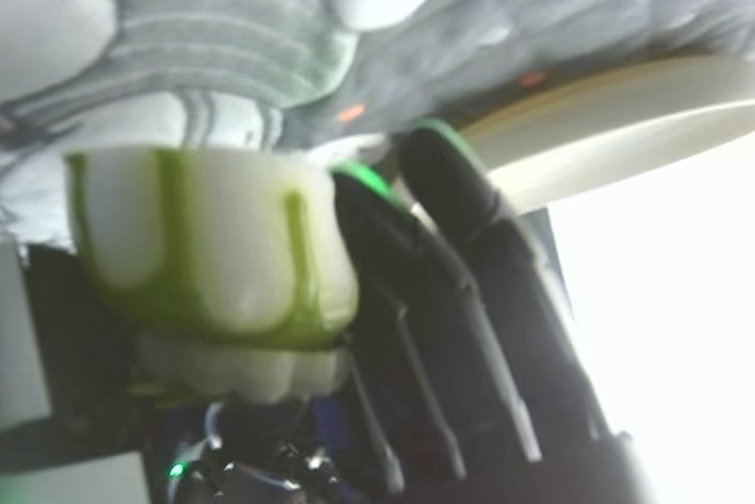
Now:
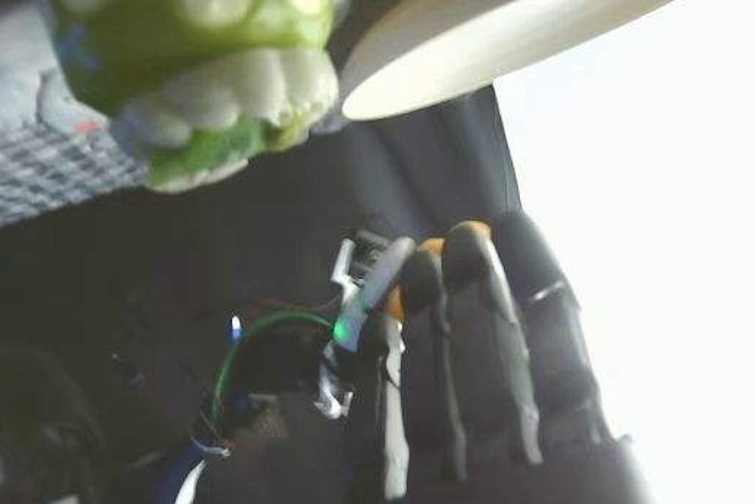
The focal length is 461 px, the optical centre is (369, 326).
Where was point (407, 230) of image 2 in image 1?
hidden
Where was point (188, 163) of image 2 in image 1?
moved
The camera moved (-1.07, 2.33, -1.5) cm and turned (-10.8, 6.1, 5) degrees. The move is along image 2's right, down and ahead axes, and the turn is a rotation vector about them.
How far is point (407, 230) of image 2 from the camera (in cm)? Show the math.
Match in image 1: hidden, so can't triangulate
Depth by eye ≈ 72.1 cm
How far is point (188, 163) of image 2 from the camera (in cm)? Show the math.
Match in image 1: it moved, so can't triangulate
Depth by eye ≈ 10.6 cm
